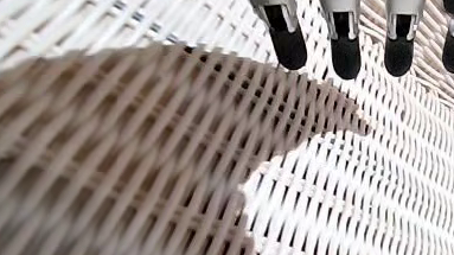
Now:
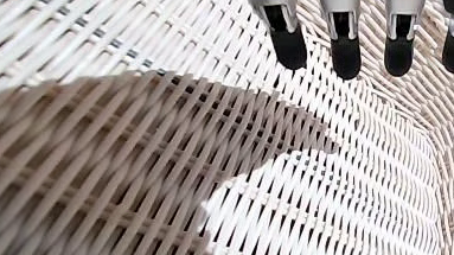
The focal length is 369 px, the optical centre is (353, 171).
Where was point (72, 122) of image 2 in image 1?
[96, 101]
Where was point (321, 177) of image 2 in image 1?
[357, 162]
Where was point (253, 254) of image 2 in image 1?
[290, 244]
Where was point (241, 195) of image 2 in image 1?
[275, 181]
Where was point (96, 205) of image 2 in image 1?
[125, 192]
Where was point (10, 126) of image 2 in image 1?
[28, 104]
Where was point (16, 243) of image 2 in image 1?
[40, 232]
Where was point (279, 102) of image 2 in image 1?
[310, 82]
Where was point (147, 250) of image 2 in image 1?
[181, 241]
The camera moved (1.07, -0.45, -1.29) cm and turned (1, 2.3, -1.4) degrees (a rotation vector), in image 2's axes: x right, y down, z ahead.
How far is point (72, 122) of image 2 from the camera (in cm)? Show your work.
Match in image 1: (96, 101)
Lens distortion: small
With the camera's turn undone = (96, 101) rotated by (-1, -2.3, 1.4) degrees = (76, 99)
Parallax in y = 99 − 122 = -23 px
Pixels from centre = 99 − 171 = -72 px
Depth = (focal length × move down − pixels from centre × move ahead) ÷ parallax = (369 × (-0.45) − (-72) × (-1.29)) ÷ (-23) = (-166.05 − 92.88) ÷ (-23) = -258.93 ÷ (-23) = 11.3 cm
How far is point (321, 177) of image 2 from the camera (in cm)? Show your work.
Match in image 1: (357, 162)
Lens distortion: small
With the camera's turn undone = (357, 162) rotated by (-1, -2.3, 1.4) degrees = (342, 168)
Parallax in x = 342 − 321 = 21 px
Pixels from centre = 342 − 353 = -11 px
Depth = (focal length × move right − pixels from centre × move ahead) ÷ parallax = (369 × 1.07 − (-11) × (-1.29)) ÷ 21 = (394.83 − 14.19) ÷ 21 = 380.64 ÷ 21 = 18.1 cm
